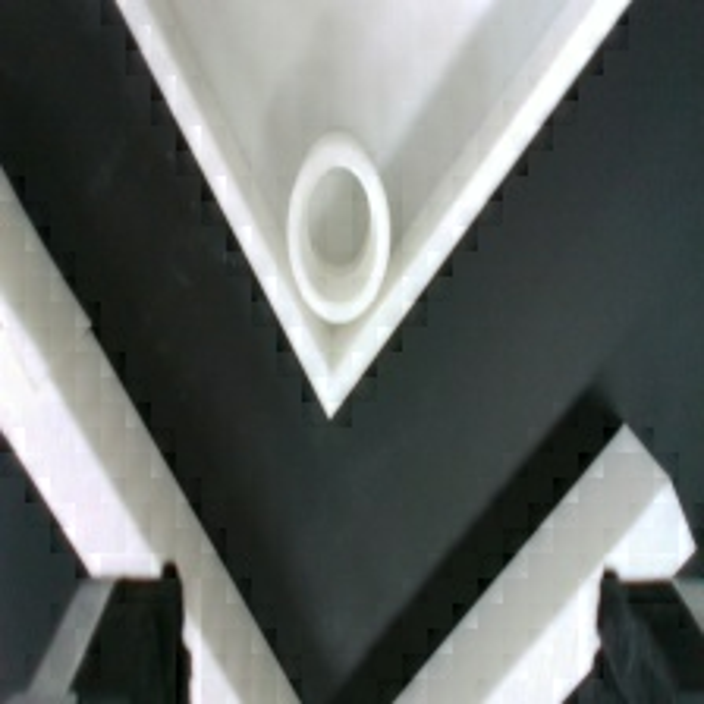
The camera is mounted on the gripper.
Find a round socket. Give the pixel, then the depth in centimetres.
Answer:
[337, 227], 18.0 cm
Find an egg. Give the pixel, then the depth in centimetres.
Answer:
I don't see the egg anywhere in the frame.
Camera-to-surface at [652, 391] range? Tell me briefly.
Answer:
It's about 19.9 cm away.
